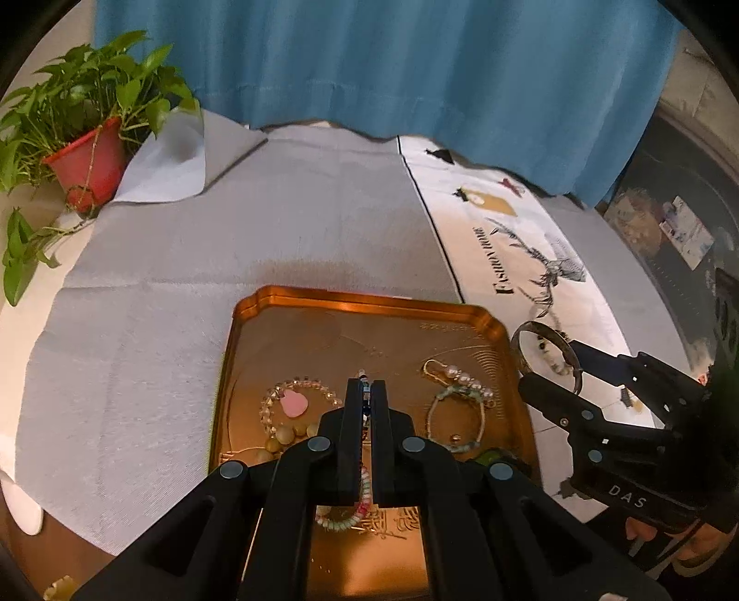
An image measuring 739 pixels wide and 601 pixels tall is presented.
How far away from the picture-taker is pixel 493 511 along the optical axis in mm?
48

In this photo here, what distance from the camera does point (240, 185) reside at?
0.352 m

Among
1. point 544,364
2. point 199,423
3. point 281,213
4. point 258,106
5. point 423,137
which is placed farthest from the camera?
point 423,137

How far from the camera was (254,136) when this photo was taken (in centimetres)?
40.1

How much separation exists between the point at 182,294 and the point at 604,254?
0.768 meters

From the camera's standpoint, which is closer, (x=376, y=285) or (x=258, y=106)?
(x=376, y=285)

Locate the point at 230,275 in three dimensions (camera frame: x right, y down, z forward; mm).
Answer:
(-136, -38, 258)

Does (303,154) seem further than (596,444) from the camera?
Yes

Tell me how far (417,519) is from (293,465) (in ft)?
0.523

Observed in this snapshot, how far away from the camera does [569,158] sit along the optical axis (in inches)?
17.06

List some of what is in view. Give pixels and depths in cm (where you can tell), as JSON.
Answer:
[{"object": "thin beaded bracelet", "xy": [364, 502]}, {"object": "pink charm", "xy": [296, 402], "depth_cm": 19.7}, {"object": "grey cloth", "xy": [231, 231], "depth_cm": 29.4}, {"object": "green bead bracelet", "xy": [455, 416]}, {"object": "blue curtain", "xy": [393, 60]}, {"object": "potted green plant", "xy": [88, 162]}]

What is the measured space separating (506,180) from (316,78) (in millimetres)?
460

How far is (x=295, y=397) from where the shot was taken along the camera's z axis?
200 millimetres

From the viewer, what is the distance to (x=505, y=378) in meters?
0.243

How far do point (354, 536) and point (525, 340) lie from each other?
25.2 centimetres

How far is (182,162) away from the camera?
1.114ft

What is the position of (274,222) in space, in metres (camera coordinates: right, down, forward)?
(-0.111, -0.108, 0.314)

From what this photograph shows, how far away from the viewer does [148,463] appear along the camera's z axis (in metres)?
0.145
